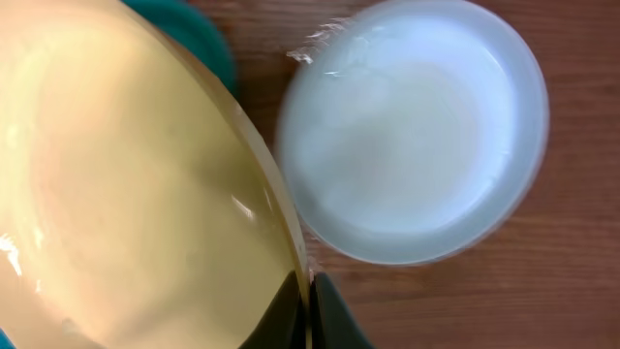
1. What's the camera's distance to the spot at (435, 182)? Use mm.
250
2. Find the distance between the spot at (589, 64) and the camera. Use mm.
233
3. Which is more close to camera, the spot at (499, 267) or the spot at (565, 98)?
spot at (565, 98)
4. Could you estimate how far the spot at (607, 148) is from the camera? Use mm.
257
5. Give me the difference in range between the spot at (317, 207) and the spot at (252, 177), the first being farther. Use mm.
154
